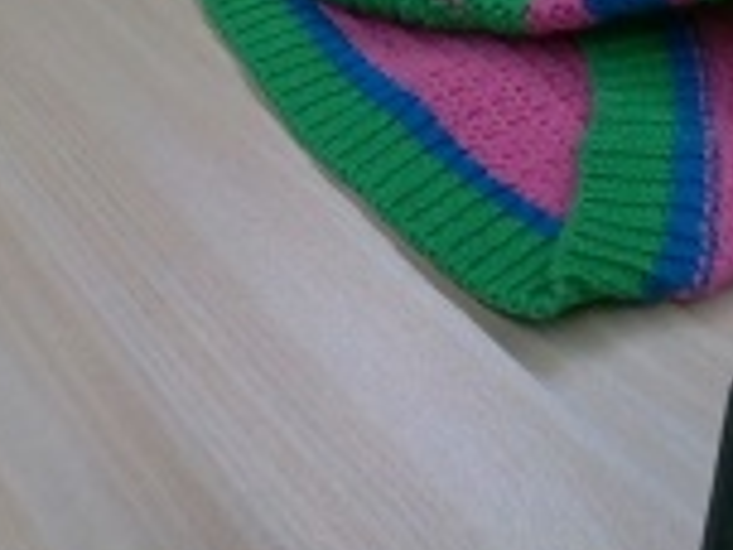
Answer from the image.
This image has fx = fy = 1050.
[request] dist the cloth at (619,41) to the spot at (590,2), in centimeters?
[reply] A straight line from the cloth at (619,41) to the spot at (590,2) would be 1.6 cm long.
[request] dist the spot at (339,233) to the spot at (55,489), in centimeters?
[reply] A straight line from the spot at (339,233) to the spot at (55,489) would be 7.4 cm long.
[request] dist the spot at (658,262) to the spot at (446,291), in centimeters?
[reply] A straight line from the spot at (658,262) to the spot at (446,291) would be 3.7 cm long.
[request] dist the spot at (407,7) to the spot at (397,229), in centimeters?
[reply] A straight line from the spot at (407,7) to the spot at (397,229) would be 5.3 cm long.
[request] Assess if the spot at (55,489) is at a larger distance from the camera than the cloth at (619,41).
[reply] no
